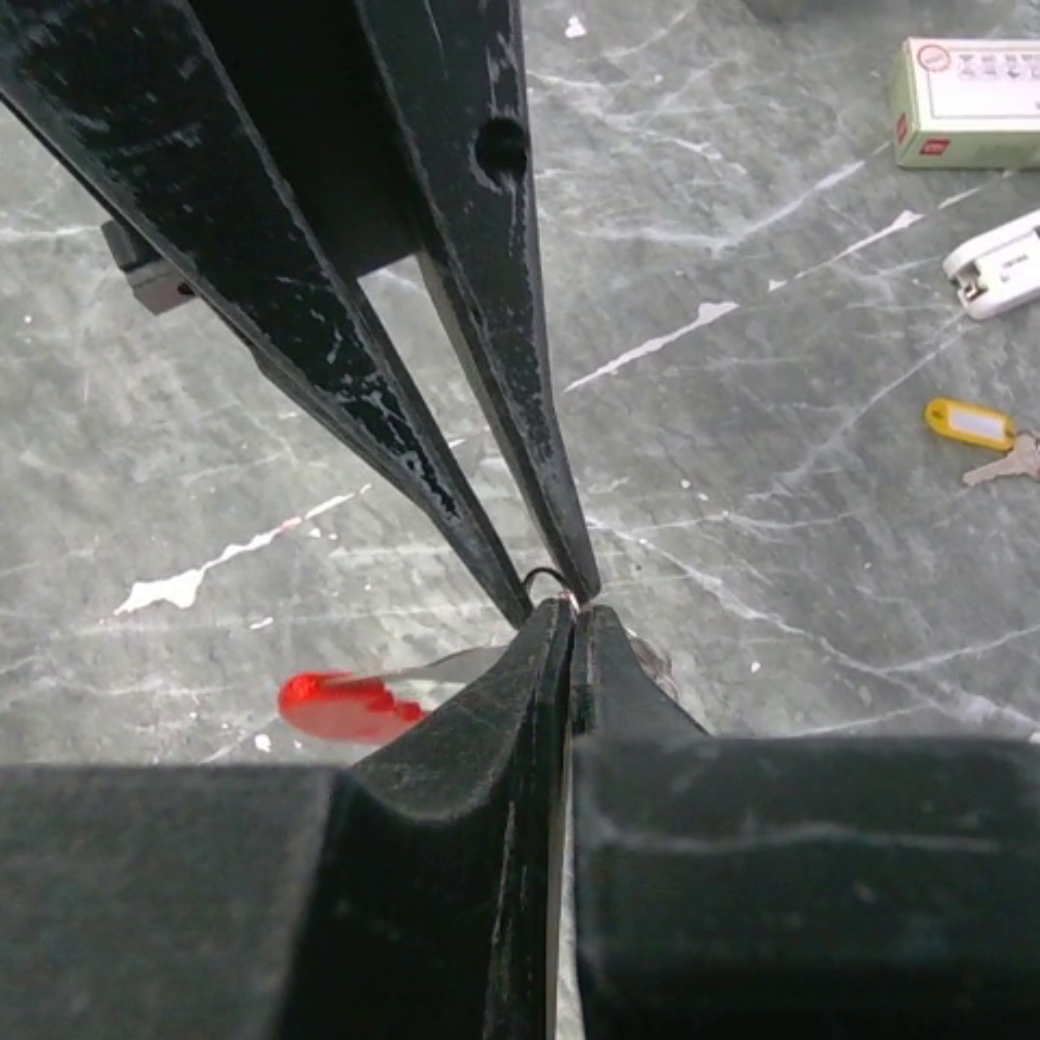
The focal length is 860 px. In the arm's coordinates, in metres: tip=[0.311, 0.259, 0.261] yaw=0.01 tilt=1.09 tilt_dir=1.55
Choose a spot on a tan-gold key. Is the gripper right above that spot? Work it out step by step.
Tan-gold key: pixel (1032, 460)
Going straight down, the gripper lands at: (565, 662)
Offset right in the image ≈ 0.236 m
Offset up in the image ≈ 0.104 m
Image right, in the arm's axes = (cos(yaw), sin(yaw)) = (cos(0.01), sin(0.01)) = (1.000, 0.010)
Image up, in the arm's axes = (-sin(yaw), cos(yaw)) = (-0.010, 1.000)
Move = offset right · image right + offset up · image up = 0.236 · (1.000, 0.010) + 0.104 · (-0.010, 1.000) = (0.235, 0.106) m
Target = tip + move = (0.311, 0.259) + (0.235, 0.106) = (0.546, 0.365) m
Length of the move = √(0.235² + 0.106²) = 0.258 m
Lined up (within 0.02 m)? 0.258 ≥ 0.02, so no
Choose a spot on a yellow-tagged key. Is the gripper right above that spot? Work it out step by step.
Yellow-tagged key: pixel (969, 423)
Going straight down, the gripper lands at: (565, 662)
Offset right in the image ≈ 0.201 m
Offset up in the image ≈ 0.120 m
Image right, in the arm's axes = (cos(yaw), sin(yaw)) = (cos(0.01), sin(0.01)) = (1.000, 0.010)
Image up, in the arm's axes = (-sin(yaw), cos(yaw)) = (-0.010, 1.000)
Move = offset right · image right + offset up · image up = 0.201 · (1.000, 0.010) + 0.120 · (-0.010, 1.000) = (0.200, 0.122) m
Target = tip + move = (0.311, 0.259) + (0.200, 0.122) = (0.511, 0.381) m
Length of the move = √(0.200² + 0.122²) = 0.234 m
Lined up (within 0.02 m)? 0.234 ≥ 0.02, so no
